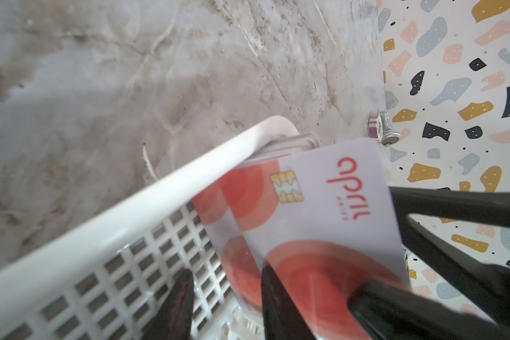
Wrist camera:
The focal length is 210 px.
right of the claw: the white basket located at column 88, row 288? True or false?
false

